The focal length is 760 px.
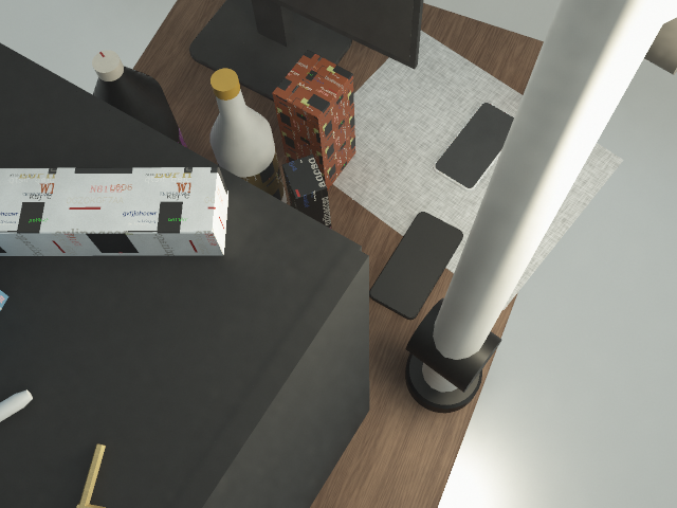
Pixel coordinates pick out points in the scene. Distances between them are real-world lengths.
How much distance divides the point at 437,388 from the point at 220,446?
1.737ft

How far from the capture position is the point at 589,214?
1753mm

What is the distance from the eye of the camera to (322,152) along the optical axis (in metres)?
1.006

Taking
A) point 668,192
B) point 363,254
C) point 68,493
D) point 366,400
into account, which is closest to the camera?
point 68,493

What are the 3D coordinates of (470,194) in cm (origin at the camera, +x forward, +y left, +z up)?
(110.0, -19.0, 8.6)

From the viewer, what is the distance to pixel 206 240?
19.16 inches

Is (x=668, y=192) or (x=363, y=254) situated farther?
(x=668, y=192)

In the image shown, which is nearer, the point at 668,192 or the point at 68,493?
the point at 68,493

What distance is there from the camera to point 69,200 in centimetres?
48.7

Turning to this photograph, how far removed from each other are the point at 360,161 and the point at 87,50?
3.822ft

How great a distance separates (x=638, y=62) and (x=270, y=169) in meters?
0.598

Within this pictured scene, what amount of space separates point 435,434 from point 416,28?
0.516 m

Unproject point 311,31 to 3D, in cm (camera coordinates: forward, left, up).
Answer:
(121.0, 4.3, 35.2)

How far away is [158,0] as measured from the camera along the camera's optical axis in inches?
80.33

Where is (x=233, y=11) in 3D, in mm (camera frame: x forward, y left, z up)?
(1231, 169, 391)

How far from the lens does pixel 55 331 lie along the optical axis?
494 mm

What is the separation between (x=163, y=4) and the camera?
2.034 metres

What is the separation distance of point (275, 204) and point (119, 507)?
0.704 feet

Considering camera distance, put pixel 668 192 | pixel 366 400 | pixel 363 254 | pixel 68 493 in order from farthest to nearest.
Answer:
pixel 668 192
pixel 366 400
pixel 363 254
pixel 68 493

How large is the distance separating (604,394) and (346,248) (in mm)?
1253

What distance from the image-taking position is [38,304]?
0.502m

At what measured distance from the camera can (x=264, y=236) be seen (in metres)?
0.514

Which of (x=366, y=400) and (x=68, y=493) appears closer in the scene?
(x=68, y=493)
